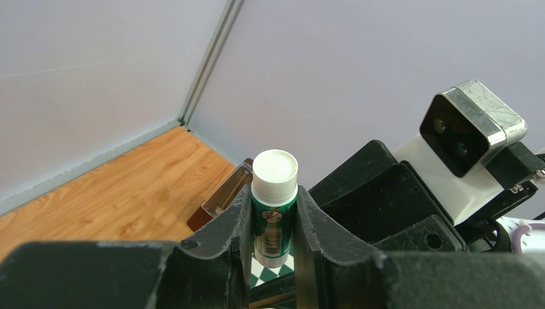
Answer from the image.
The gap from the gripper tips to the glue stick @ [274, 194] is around 4.1 cm.
